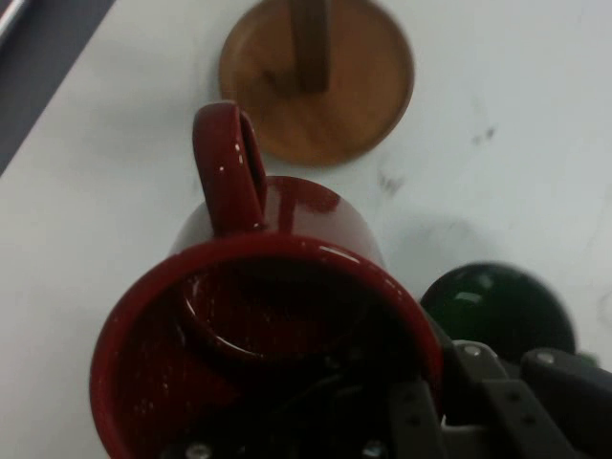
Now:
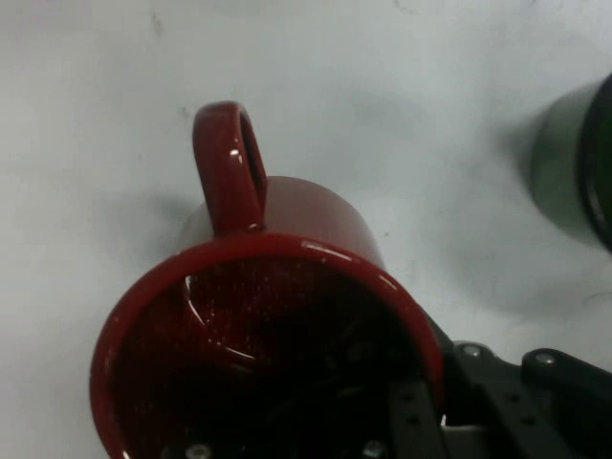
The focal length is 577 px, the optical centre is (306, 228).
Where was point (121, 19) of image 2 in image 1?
[177, 174]
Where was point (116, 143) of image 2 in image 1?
[146, 247]
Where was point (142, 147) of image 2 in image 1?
[162, 254]
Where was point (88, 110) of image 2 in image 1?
[136, 222]
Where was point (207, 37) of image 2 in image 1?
hidden
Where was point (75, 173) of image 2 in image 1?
[111, 259]
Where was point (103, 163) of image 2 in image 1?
[133, 257]
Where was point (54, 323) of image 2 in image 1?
[57, 359]
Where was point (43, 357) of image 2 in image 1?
[39, 382]
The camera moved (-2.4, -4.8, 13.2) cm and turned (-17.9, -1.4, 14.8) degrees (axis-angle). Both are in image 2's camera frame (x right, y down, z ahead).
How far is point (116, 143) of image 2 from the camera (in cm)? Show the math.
Same point in image 1: (146, 247)
Lens distortion: small
Corrected for the turn = (146, 247) rotated by (17.9, 1.4, -14.8) degrees = (144, 105)
Parallax in y = 105 - 143 = -38 px
Pixels from centre = 105 - 228 = -123 px
Depth = (focal length * move down - pixels from centre * move ahead) / parallax = (577 * (-4.8) - (-123) * 13.2) / (-38) = (-2769.6 - (-1623.6)) / (-38) = -1146 / (-38) = 30.2 cm
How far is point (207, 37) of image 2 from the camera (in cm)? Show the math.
Same point in image 1: hidden, so can't triangulate
Depth ≈ 28.4 cm
